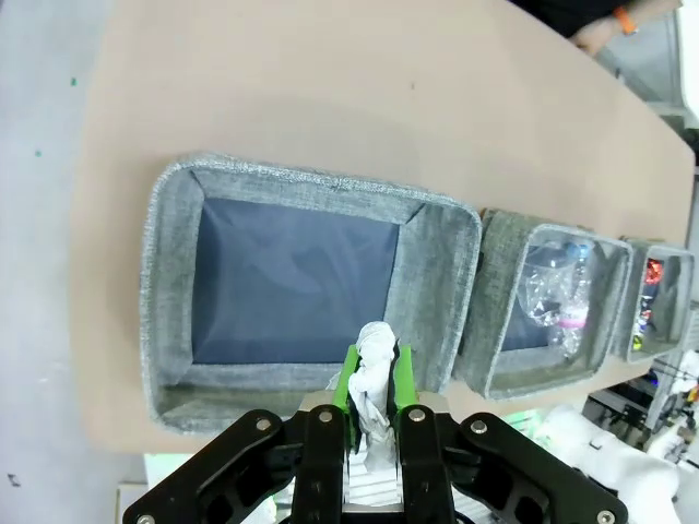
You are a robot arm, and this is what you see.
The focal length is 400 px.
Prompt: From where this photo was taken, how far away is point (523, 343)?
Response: 545 millimetres

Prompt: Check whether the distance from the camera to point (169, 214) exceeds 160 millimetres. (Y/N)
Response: Y

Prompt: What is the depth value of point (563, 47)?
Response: 460 millimetres

